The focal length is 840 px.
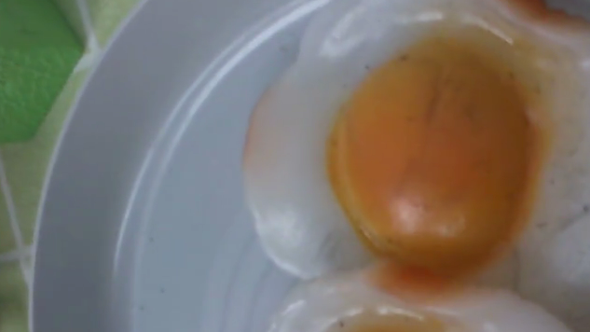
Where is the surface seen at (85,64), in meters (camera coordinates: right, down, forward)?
(-0.050, -0.024, 0.207)

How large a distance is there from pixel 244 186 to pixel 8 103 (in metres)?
0.072

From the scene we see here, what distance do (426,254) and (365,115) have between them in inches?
1.05

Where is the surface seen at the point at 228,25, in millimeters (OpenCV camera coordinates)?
(-13, -27, 169)

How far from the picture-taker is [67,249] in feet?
0.638

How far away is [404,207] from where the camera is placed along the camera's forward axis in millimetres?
146

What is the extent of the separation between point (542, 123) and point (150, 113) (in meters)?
0.086

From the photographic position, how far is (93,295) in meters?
0.199

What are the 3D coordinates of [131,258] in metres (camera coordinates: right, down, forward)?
(-0.038, 0.022, 0.198)

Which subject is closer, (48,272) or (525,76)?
(525,76)

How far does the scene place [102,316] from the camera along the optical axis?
0.201 meters

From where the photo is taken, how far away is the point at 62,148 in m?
0.184

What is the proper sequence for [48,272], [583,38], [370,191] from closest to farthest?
[583,38] < [370,191] < [48,272]

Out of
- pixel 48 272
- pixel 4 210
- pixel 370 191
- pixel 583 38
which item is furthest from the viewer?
pixel 4 210

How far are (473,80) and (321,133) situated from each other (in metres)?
0.032

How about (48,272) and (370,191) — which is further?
(48,272)

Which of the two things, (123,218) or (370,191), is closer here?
(370,191)

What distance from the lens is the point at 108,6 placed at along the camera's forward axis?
200 mm

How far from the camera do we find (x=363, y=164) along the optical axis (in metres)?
0.150

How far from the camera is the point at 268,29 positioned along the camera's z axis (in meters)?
0.166

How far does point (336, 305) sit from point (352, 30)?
0.162 ft

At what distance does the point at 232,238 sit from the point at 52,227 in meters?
0.043

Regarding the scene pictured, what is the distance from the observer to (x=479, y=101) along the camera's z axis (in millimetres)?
138
